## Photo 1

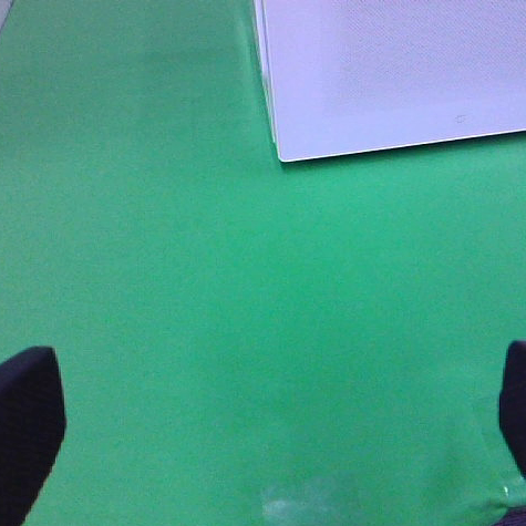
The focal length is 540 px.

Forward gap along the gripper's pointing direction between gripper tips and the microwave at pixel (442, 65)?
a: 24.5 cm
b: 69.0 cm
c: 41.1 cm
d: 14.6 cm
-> c
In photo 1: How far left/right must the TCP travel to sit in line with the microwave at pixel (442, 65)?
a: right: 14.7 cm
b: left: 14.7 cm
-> a
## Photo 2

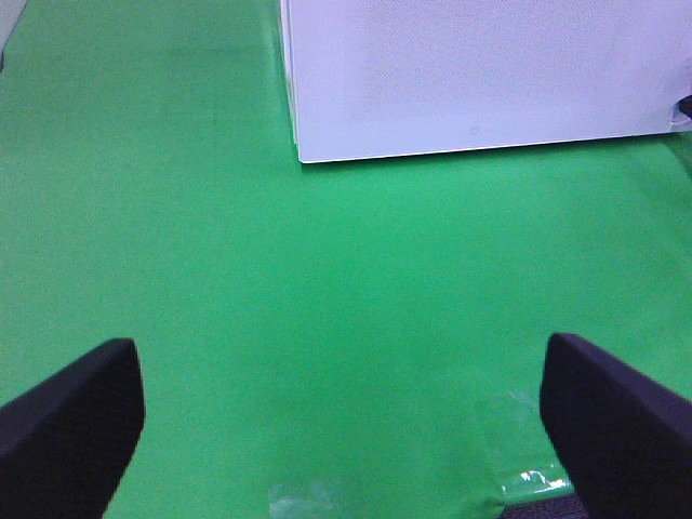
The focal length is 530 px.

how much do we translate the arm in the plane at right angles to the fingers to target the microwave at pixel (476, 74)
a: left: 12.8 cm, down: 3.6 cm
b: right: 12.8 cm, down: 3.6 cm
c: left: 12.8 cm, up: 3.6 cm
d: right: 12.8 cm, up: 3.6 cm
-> d
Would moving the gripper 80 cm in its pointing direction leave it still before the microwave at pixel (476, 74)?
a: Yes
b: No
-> b
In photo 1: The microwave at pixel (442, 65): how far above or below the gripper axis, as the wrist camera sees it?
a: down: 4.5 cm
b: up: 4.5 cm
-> b
